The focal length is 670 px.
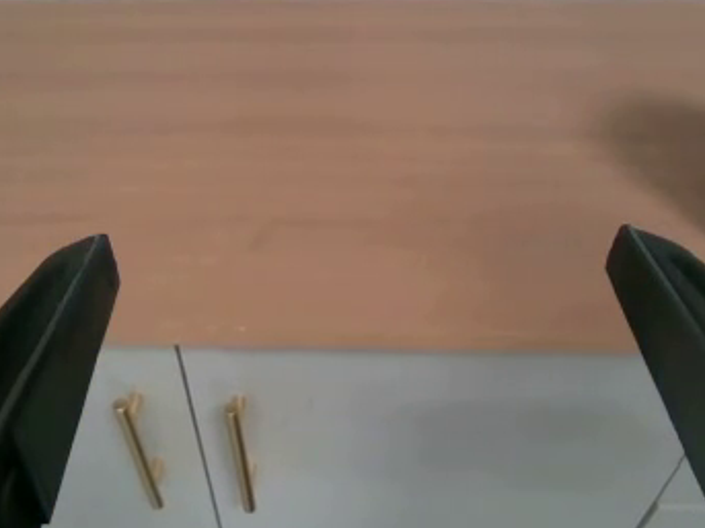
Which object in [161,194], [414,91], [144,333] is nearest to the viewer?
[144,333]

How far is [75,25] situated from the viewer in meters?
0.81

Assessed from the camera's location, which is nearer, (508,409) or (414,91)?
(508,409)

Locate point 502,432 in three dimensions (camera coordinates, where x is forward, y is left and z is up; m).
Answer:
(0.534, -0.119, -0.134)

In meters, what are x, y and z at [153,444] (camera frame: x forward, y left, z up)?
(0.545, 0.167, -0.151)

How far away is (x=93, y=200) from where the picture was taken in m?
0.54

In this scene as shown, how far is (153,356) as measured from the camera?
1.477 feet

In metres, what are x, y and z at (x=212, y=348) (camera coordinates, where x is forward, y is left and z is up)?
(0.445, 0.095, -0.057)

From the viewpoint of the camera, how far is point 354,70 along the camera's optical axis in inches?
28.64

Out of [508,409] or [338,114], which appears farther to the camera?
[338,114]

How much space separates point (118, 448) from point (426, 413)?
0.858 feet

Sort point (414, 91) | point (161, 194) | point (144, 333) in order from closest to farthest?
point (144, 333) → point (161, 194) → point (414, 91)

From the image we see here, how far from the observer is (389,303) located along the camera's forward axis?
457 millimetres

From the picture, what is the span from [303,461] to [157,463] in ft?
0.41

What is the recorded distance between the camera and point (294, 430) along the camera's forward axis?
529mm

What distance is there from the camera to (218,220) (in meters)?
0.52

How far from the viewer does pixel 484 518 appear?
25.65 inches

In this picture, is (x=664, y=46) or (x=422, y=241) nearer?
(x=422, y=241)

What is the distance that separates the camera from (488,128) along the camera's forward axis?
2.105 feet

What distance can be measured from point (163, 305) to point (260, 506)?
0.918ft

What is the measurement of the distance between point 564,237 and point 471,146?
141mm

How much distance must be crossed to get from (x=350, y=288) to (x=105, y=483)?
323mm

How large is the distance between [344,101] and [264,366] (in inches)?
12.65
